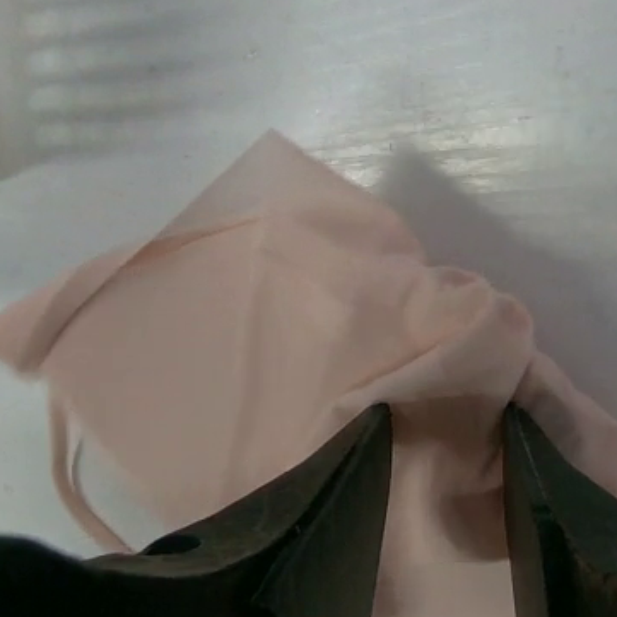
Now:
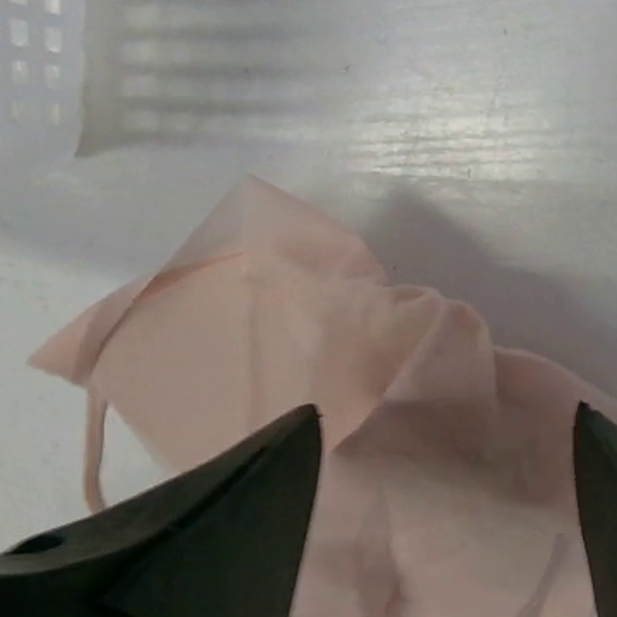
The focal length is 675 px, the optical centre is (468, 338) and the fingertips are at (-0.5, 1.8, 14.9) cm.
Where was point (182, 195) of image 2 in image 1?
[102, 208]
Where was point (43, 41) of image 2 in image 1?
out of view
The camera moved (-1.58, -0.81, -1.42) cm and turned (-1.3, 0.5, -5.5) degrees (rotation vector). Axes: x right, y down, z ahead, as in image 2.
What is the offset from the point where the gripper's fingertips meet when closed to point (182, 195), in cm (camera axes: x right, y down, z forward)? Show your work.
Match in image 1: (102, 208)
Lens distortion: small
Corrected for the turn = (102, 208) rotated by (1.3, -0.5, 5.5) degrees = (107, 156)
Parallax in x = 107 - 182 = -75 px
Pixels from centre = 107 - 468 = -361 px
Depth = (focal length * move right - pixels from centre * move ahead) / parallax = (675 * (-1.58) - (-361) * (-1.42)) / (-75) = (-1066.5 - 512.62) / (-75) = -1579.12 / (-75) = 21.1 cm
Right of the camera = (x - centre x) * depth / focal length = (182 - 468) * 21.1 / 675 = -8.9 cm
Down from the camera = (y - centre y) * depth / focal length = (195 - 338) * 21.1 / 675 = -4.5 cm
Offset = (right, down, depth) - fingertips = (-8.9, -4.5, 21.1) - (-0.5, 1.8, 14.9) = (-8.4, -6.3, 6.2) cm
Would the fingertips close on that exact spot? no
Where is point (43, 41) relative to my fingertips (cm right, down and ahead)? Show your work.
Match in image 1: out of view, so can't triangulate
Estimated depth: about 18.3 cm
Right of the camera: about -11.7 cm
Down from the camera: about -8.2 cm
Offset = (right, down, depth) - fingertips = (-11.7, -8.2, 18.3) - (-0.5, 1.8, 14.9) = (-11.2, -10.0, 3.4) cm
Would the fingertips close on that exact spot? no
